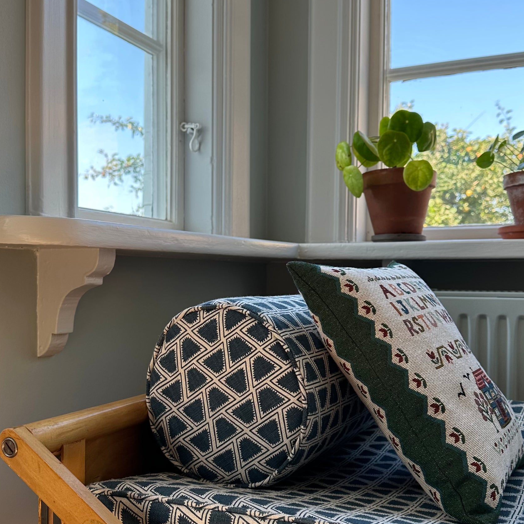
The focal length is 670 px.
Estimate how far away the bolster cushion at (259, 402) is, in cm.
90.1
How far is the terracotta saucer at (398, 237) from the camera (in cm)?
174.1
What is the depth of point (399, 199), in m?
1.725
